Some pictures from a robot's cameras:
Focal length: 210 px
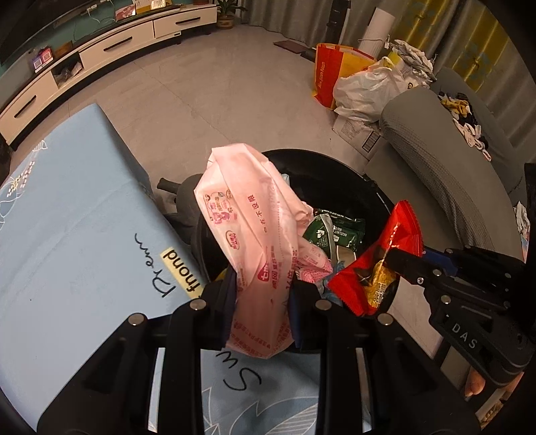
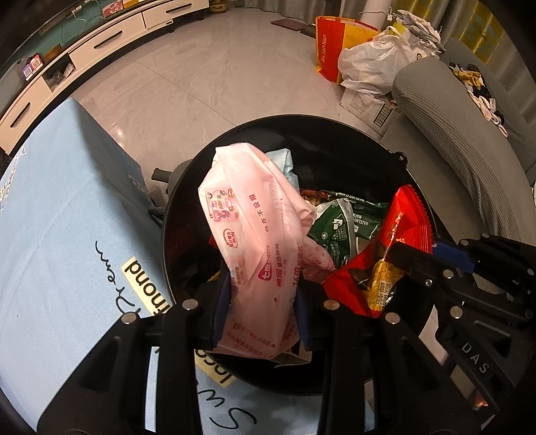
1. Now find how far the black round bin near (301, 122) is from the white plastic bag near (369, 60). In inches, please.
26.3 in
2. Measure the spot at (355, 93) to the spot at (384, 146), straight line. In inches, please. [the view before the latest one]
11.6 in
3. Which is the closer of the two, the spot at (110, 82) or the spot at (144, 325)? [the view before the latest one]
the spot at (144, 325)
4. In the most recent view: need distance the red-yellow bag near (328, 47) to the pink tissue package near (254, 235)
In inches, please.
41.1 in
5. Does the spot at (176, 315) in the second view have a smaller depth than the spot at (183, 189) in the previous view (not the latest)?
yes
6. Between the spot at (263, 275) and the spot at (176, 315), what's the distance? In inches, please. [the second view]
2.0 in
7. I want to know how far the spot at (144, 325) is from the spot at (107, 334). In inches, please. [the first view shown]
5.8 in
